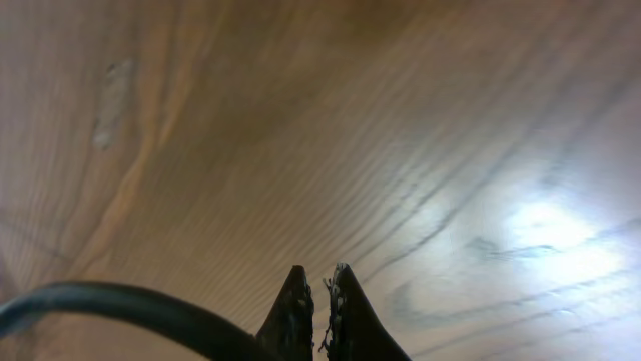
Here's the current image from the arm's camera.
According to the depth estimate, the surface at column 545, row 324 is 19 centimetres from the camera.
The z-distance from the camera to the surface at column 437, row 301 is 21 centimetres.
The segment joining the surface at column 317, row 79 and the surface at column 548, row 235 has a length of 14 centimetres.
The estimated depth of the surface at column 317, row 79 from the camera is 17 centimetres.
